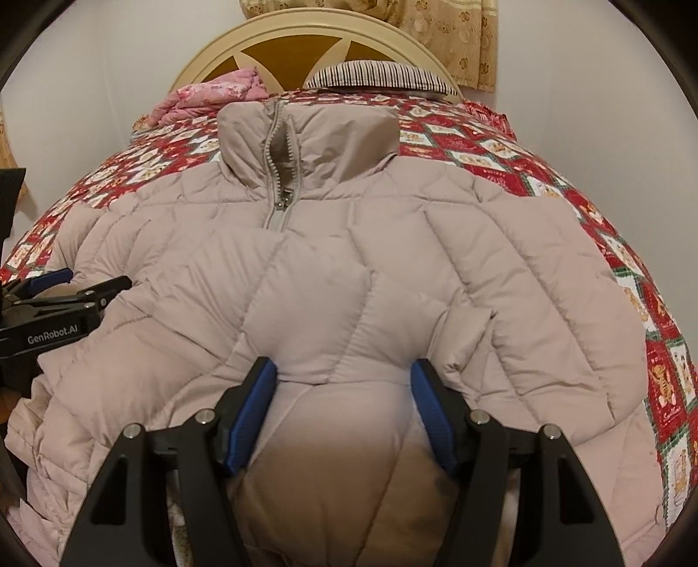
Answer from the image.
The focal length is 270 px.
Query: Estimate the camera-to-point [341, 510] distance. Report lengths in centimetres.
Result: 6.8 cm
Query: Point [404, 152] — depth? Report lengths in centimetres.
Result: 31.8 cm
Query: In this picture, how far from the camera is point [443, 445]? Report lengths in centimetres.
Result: 6.5 cm
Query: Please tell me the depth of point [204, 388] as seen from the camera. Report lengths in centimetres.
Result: 9.1 cm
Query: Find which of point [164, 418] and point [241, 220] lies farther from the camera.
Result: point [241, 220]
